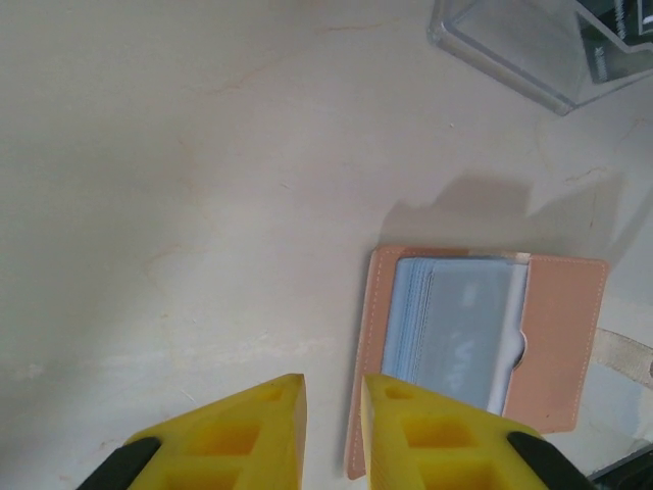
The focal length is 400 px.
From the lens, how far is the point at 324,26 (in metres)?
0.14

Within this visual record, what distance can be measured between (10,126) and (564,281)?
0.25 m

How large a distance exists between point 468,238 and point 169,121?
143 mm

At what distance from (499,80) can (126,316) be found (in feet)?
0.61

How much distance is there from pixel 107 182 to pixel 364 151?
0.09m

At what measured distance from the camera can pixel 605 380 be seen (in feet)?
0.98

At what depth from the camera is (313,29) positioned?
0.14 meters

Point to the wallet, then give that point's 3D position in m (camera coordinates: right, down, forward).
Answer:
[565, 346], at (0.135, 0.058, 0.225)

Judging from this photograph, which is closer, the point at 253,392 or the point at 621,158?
the point at 253,392

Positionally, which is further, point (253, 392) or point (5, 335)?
point (5, 335)

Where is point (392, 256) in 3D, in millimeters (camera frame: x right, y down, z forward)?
(28, 5, 170)

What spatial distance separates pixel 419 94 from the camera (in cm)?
16.7

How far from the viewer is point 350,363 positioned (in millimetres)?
172

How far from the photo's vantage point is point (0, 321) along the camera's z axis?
10.8 cm

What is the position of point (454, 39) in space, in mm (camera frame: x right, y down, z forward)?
(55, -88, 171)

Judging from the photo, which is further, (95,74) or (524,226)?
(524,226)

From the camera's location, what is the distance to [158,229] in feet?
0.41

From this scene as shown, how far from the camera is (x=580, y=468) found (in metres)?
0.30
